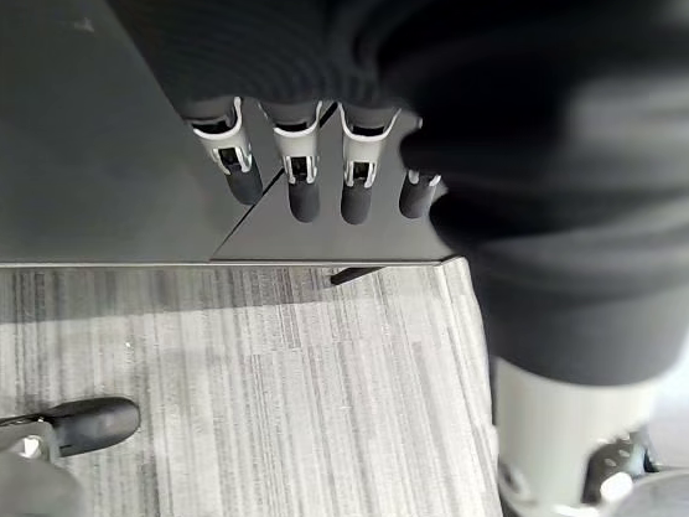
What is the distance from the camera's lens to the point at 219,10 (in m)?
0.069

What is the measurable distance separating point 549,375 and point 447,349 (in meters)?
0.919

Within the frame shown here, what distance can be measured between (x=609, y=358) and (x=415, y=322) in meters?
0.862

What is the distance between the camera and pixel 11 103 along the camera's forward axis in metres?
0.161

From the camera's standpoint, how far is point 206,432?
0.585 m

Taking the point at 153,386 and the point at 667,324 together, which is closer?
the point at 667,324

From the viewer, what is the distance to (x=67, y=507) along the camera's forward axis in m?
0.204

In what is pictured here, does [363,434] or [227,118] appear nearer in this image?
[227,118]

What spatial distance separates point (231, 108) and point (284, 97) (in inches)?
0.92

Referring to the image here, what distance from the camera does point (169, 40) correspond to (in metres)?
0.077

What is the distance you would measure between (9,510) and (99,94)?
195 millimetres

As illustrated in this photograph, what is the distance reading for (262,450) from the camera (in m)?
0.625

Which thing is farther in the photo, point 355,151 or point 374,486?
point 374,486

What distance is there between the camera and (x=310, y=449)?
2.207 ft

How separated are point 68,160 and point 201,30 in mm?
177

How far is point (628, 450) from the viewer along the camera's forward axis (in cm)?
7.1

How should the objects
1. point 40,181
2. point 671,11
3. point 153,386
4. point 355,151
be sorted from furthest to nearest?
point 153,386 > point 40,181 > point 355,151 > point 671,11

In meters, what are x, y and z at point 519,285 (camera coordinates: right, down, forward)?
(0.030, 0.005, 0.068)

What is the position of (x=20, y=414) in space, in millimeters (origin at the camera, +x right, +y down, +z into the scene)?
(-410, 198, 473)

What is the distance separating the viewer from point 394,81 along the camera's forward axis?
71 mm

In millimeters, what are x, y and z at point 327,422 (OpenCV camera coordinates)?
(-33, 307, 706)

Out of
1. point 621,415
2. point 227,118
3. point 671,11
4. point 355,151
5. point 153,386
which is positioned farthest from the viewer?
point 153,386

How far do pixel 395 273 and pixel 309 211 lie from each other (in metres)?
0.763
